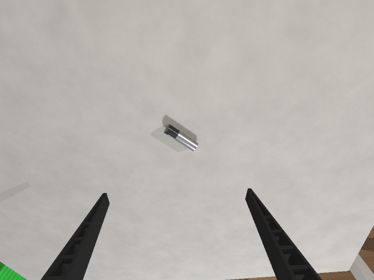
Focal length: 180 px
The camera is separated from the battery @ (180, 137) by 31.9 cm.
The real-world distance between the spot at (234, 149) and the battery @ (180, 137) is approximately 11.0 cm.
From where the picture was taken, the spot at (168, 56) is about 26.2 cm away.
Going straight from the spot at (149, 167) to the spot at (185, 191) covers 10.6 cm.
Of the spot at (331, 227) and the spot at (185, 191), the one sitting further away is the spot at (331, 227).
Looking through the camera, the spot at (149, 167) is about 37.9 cm away.
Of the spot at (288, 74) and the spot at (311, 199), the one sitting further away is the spot at (311, 199).
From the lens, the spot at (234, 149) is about 35.5 cm away.
